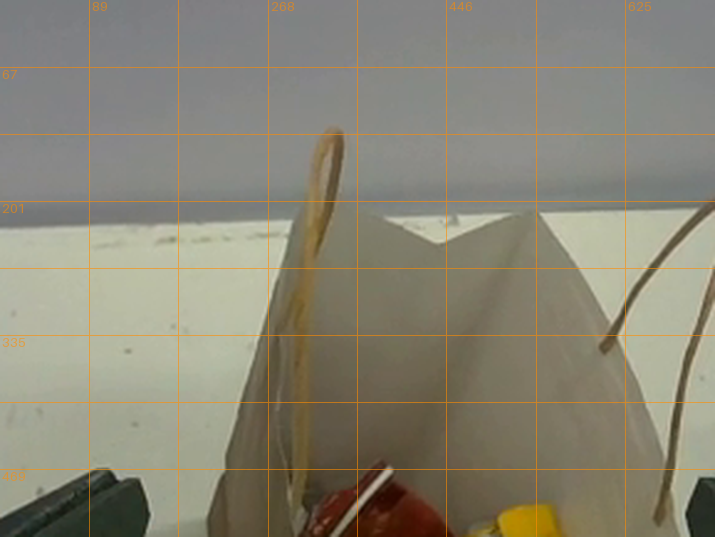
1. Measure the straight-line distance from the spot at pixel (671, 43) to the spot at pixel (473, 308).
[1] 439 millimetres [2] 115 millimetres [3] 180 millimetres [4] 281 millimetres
1
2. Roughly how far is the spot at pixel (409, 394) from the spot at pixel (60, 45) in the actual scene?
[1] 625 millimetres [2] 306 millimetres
2
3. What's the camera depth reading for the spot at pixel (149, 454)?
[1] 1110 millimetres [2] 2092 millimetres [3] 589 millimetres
3
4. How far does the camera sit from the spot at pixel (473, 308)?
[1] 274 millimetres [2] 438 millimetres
2
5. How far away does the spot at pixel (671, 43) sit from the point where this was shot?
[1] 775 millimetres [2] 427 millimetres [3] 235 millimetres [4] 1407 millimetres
1
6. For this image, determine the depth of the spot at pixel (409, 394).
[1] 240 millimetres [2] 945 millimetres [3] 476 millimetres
3
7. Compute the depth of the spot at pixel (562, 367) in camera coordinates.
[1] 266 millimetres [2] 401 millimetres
2
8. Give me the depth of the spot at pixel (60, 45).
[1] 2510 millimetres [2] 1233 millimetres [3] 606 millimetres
3
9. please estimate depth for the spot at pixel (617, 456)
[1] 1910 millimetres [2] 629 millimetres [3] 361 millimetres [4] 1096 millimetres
3
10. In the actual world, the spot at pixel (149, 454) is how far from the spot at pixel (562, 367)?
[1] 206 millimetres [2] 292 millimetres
2
